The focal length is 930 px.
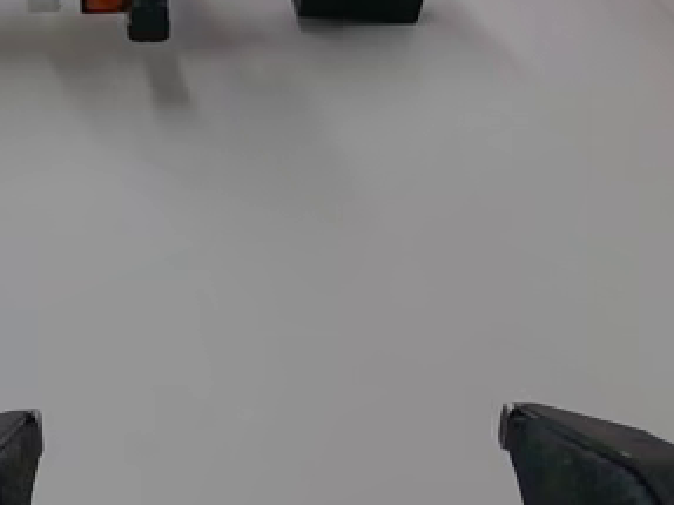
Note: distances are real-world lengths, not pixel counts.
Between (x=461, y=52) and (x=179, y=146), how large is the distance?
0.12 meters

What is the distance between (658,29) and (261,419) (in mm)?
247

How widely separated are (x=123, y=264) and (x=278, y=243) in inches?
1.71

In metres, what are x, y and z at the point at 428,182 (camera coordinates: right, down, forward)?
(0.026, -0.021, 0.290)

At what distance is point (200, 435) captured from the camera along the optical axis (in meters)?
0.20

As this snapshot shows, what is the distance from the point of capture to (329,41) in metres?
0.34

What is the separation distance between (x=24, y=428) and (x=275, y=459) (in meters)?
0.12

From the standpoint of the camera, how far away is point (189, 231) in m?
0.26

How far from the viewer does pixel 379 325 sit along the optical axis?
0.24 m

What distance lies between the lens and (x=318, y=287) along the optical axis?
0.25 meters

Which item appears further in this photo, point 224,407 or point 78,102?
point 78,102

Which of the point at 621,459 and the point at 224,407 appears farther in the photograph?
the point at 224,407

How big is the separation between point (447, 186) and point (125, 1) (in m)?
0.11

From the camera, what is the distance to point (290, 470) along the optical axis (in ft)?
0.66

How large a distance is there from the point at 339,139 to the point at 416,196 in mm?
33

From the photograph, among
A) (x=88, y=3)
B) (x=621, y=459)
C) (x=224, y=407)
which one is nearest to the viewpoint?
(x=621, y=459)

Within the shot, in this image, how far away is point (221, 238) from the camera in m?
0.26

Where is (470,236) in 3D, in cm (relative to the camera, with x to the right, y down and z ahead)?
(3.7, -0.4, 27.4)

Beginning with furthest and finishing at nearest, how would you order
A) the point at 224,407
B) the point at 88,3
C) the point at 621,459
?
the point at 88,3 → the point at 224,407 → the point at 621,459

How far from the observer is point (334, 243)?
10.32 inches

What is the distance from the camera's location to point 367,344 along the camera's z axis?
235 millimetres

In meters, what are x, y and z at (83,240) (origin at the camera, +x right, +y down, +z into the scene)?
(-0.069, -0.004, 0.247)
